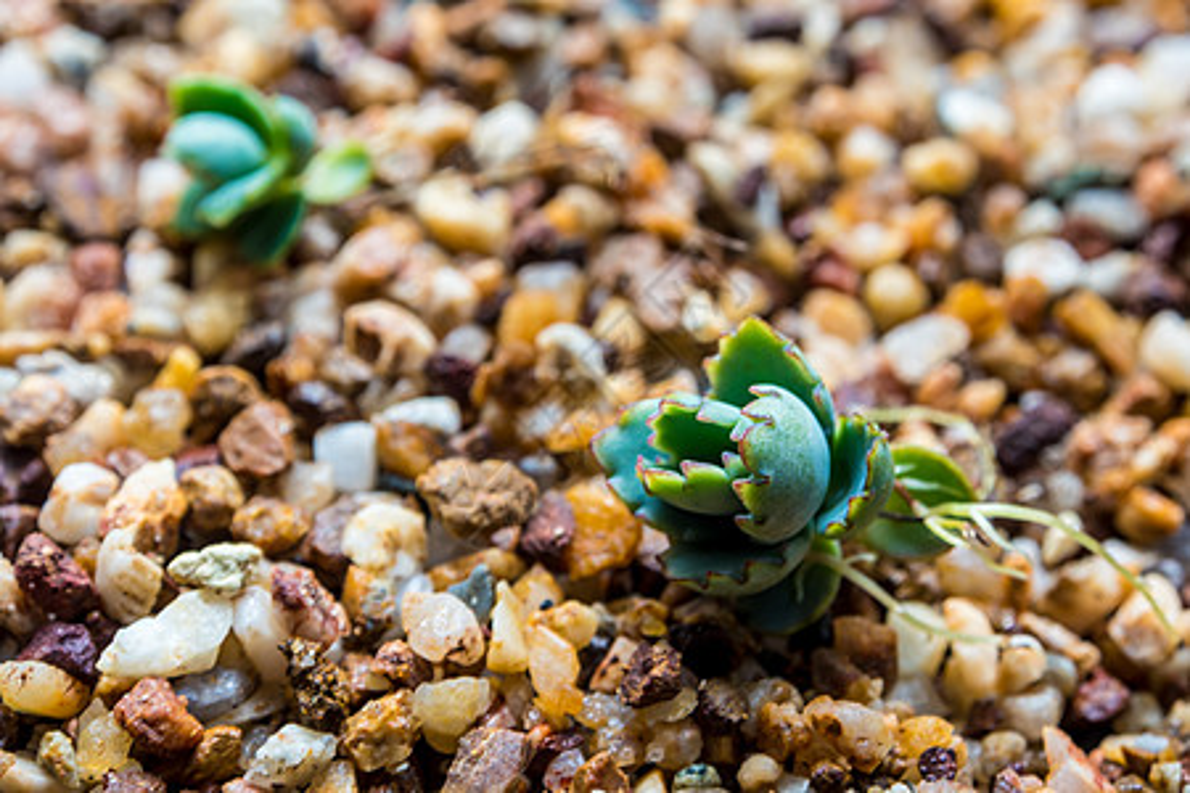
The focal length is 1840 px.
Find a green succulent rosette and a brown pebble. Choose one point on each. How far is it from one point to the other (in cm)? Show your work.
Green succulent rosette: at (752, 479), depth ≈ 11.9 cm
Brown pebble: at (477, 495), depth ≈ 13.5 cm
Difference in the image plane ≈ 1.9 cm
Depth difference = 13.5 - 11.9 = 1.6 cm
Total distance = √(difference in the image plane² + depth difference²) = √(1.9² + 1.6²) = 2.5 cm
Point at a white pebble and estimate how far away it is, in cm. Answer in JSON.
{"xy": [170, 638], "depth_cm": 12.4}
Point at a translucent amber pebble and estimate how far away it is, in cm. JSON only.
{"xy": [598, 529], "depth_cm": 13.6}
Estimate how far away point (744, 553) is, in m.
0.13
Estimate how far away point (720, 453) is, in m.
0.12
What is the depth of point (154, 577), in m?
0.13
